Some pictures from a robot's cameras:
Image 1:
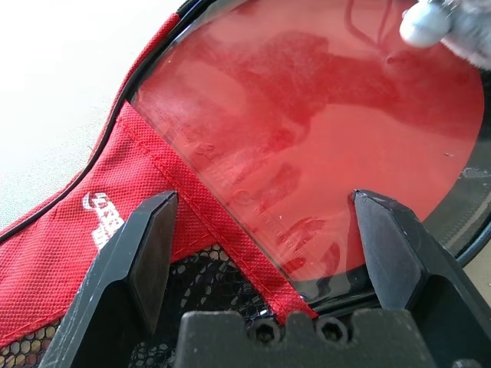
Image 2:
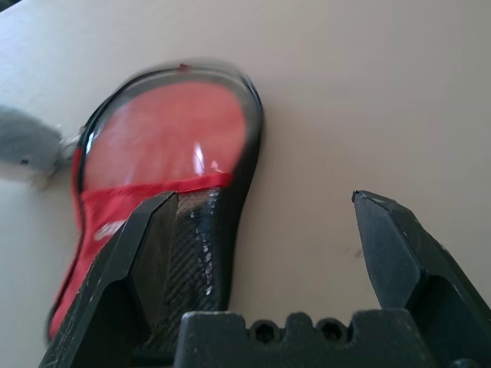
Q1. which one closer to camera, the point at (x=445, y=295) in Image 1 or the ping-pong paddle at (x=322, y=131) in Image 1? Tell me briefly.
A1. the point at (x=445, y=295) in Image 1

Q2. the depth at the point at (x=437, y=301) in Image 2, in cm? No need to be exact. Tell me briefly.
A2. 8 cm.

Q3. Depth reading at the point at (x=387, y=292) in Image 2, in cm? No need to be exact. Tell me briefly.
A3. Roughly 9 cm.

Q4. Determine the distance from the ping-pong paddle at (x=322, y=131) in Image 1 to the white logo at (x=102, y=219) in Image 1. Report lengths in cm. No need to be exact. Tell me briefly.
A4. My estimate is 10 cm.

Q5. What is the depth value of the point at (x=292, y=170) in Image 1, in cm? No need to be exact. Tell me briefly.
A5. The camera is 13 cm from the point at (x=292, y=170) in Image 1.

